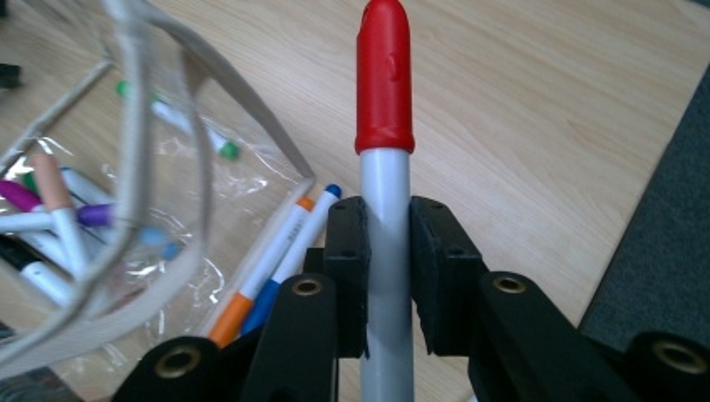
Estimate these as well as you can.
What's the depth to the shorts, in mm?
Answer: no shorts in view
